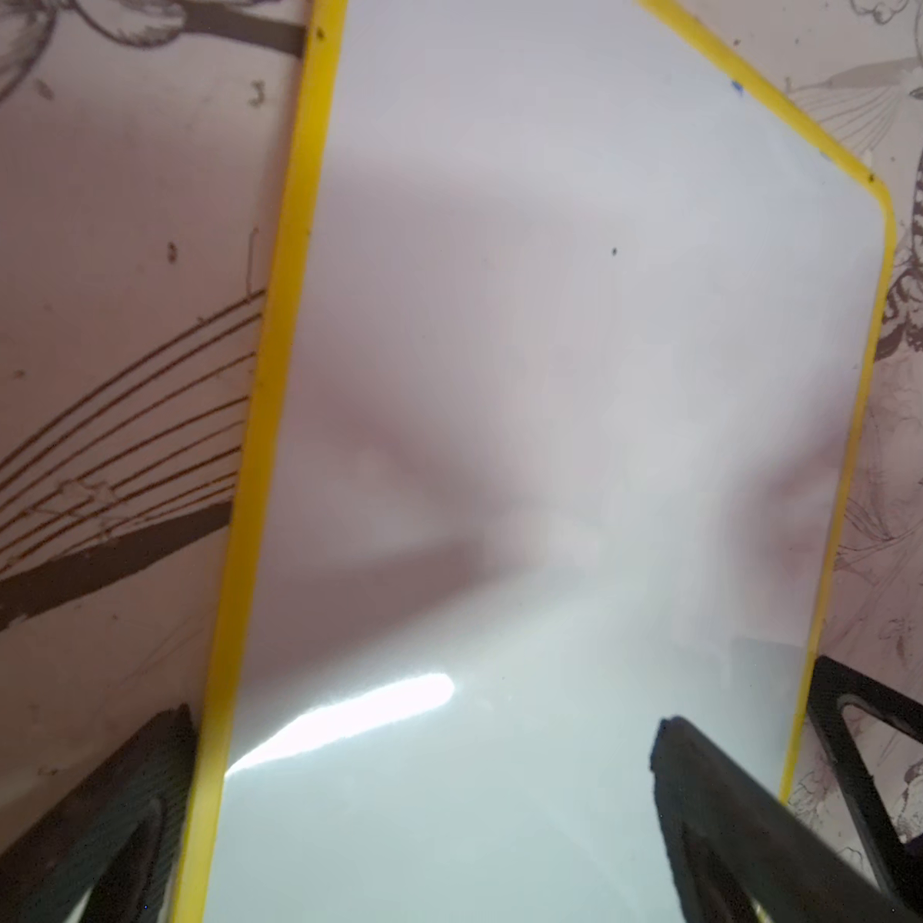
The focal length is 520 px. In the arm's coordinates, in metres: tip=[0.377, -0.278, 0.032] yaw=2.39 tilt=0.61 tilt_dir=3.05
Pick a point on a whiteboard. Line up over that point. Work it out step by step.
Whiteboard: at (591, 267)
Going straight down, the gripper lands at: (382, 691)
Offset right in the image ≈ 0.054 m
Offset up in the image ≈ 0.087 m
Image right, in the arm's axes = (cos(yaw), sin(yaw)) = (cos(2.39), sin(2.39)) = (-0.731, 0.683)
Image up, in the arm's axes = (-sin(yaw), cos(yaw)) = (-0.683, -0.731)
Move = offset right · image right + offset up · image up = 0.054 · (-0.731, 0.683) + 0.087 · (-0.683, -0.731) = (-0.099, -0.027) m
New position = tip + move = (0.377, -0.278) + (-0.099, -0.027) = (0.278, -0.305) m
Length of the move = √((-0.099)² + (-0.027)²) = 0.103 m
Lined up already (within 0.02 m)? 0.103 ≥ 0.02, so no
